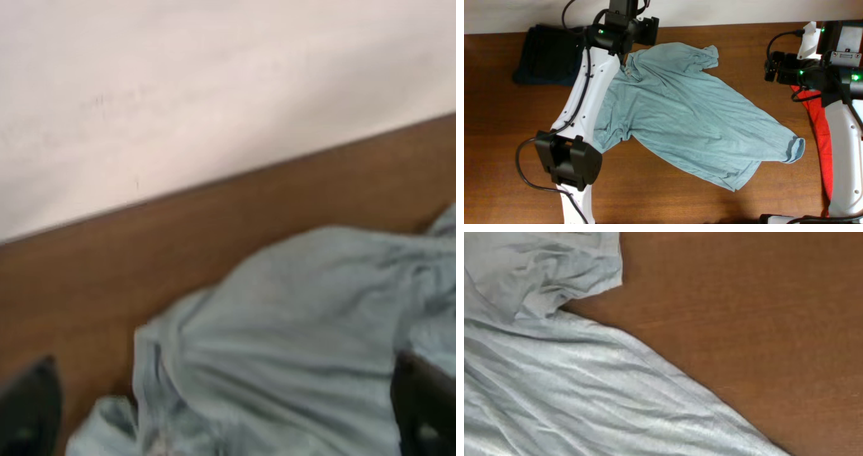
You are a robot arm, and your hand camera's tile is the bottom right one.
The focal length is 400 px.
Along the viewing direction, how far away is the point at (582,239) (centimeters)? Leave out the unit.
44.2
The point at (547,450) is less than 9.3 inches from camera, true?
no
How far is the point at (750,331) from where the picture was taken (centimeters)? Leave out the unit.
39.4
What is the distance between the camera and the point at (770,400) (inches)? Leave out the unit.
14.7
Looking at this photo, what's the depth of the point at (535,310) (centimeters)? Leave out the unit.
44.1
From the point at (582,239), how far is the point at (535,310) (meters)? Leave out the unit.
0.094
